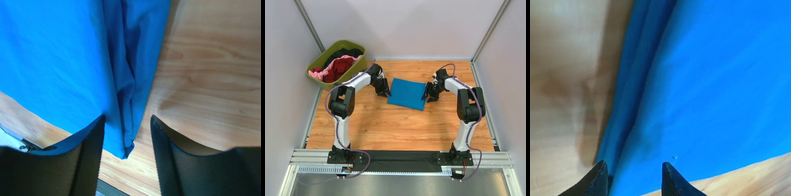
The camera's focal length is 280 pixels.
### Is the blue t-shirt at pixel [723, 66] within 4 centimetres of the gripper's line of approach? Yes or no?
No

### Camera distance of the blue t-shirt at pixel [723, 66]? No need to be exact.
16 centimetres

